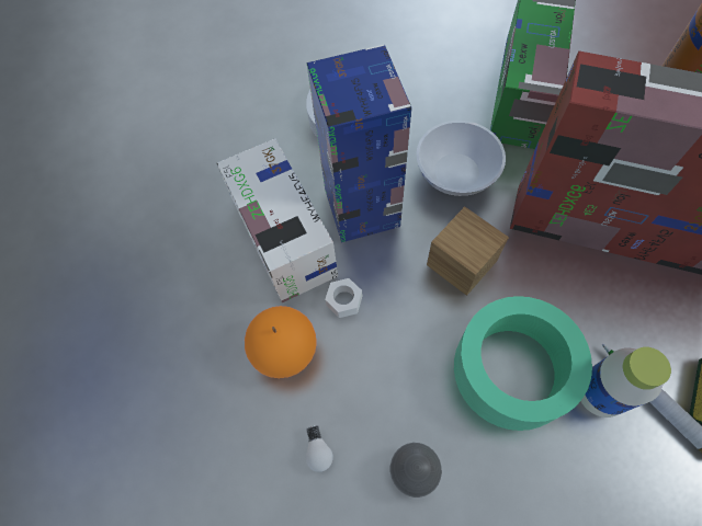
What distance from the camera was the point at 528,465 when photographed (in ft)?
1.529

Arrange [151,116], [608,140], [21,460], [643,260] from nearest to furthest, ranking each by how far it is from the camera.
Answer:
[608,140] < [21,460] < [643,260] < [151,116]

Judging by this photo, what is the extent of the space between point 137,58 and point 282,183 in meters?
0.335

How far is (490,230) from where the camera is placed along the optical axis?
0.507 metres

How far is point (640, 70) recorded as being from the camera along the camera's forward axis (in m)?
0.403

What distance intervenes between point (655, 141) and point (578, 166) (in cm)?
6.1

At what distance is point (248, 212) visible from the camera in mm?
496

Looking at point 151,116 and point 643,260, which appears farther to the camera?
point 151,116

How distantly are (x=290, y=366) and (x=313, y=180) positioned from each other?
0.227m

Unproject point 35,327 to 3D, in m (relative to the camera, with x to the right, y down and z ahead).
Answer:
(-0.315, 0.064, 0.538)

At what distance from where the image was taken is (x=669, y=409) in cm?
46.7

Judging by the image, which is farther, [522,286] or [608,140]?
[522,286]

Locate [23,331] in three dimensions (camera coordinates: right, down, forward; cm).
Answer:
(-32.6, 6.8, 53.6)

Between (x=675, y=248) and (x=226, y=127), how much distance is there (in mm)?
494

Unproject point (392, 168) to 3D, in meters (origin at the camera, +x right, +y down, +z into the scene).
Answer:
(0.036, -0.083, 0.468)

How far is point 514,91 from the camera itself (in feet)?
1.768

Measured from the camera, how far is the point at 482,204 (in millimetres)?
579

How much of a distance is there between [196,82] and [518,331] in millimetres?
481

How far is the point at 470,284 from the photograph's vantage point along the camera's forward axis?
1.678 feet

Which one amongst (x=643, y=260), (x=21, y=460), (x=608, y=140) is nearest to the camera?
(x=608, y=140)

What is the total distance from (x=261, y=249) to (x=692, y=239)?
0.391 m

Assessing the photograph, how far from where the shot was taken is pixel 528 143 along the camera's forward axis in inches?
23.64
